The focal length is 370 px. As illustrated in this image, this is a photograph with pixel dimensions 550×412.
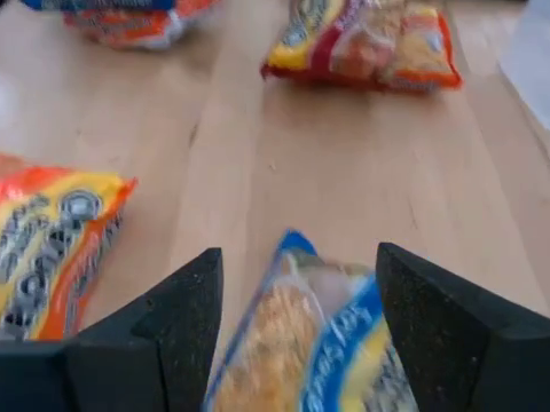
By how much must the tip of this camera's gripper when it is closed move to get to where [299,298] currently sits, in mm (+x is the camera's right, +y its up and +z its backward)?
(5, -28, -79)

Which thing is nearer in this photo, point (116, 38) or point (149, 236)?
point (149, 236)

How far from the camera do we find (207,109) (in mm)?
307

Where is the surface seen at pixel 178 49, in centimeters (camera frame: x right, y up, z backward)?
(-9.3, 15.0, -35.4)

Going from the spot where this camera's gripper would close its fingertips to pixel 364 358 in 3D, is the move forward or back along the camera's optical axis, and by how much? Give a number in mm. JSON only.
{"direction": "forward", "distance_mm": 55}

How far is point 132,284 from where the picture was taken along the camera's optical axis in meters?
0.212

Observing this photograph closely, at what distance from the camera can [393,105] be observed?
332mm

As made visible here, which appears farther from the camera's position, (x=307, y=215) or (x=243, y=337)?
(x=307, y=215)

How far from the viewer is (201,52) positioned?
355 millimetres

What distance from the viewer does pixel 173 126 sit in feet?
0.957

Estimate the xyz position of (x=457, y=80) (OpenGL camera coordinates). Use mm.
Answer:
(159, 109, -328)

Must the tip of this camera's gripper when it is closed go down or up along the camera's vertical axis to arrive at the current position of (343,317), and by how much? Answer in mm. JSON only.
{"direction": "down", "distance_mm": 34}

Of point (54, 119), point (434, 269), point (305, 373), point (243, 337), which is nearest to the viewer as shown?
point (434, 269)

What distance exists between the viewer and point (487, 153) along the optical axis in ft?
1.005

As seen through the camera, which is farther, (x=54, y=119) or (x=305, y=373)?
(x=54, y=119)

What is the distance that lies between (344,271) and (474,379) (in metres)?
0.131

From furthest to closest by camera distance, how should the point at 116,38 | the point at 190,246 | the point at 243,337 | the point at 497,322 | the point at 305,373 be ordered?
the point at 116,38 → the point at 190,246 → the point at 243,337 → the point at 305,373 → the point at 497,322

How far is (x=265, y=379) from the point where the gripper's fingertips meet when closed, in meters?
0.083

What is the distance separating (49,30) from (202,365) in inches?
15.64

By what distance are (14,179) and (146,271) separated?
8.7 cm

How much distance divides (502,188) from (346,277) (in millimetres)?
171

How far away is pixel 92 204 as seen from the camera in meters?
0.204

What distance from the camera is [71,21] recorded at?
0.325m

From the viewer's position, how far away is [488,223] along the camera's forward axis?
0.264 metres

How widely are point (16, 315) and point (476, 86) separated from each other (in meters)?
0.401

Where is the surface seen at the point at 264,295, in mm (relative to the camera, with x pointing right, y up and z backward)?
(-6, -48, -198)

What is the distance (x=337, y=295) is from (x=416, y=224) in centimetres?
10.2
